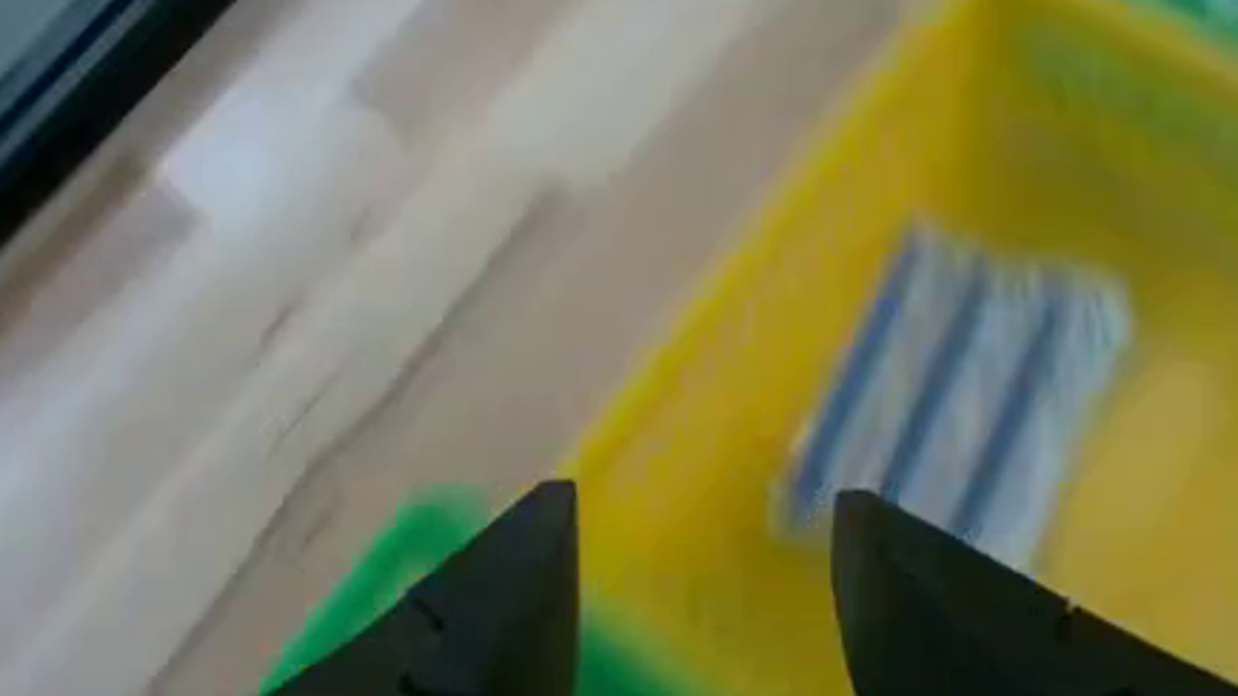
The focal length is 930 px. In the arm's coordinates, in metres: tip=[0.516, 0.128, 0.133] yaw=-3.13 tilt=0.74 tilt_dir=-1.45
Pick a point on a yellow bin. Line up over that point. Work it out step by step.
Yellow bin: at (1196, 457)
Spot straight below the gripper: (727, 622)
Error right in the picture ≈ 0.103 m
Error up in the picture ≈ 0.033 m
Picture right, in the arm's axes = (cos(yaw), sin(yaw)) = (cos(-3.13), sin(-3.13)) = (-1.000, -0.012)
Picture up, in the arm's axes = (-sin(yaw), cos(yaw)) = (0.012, -1.000)
Move = error right * picture right + error up * picture up = 0.103 * (-1.000, -0.012) + 0.033 * (0.012, -1.000) = (-0.103, -0.034) m
Target = tip + move = (0.516, 0.128) + (-0.103, -0.034) = (0.413, 0.094) m
Distance to move = sqrt((-0.103)^2 + (-0.034)^2) = 0.108 m
Lined up already (within 0.02 m)? 0.108 >= 0.02, so no
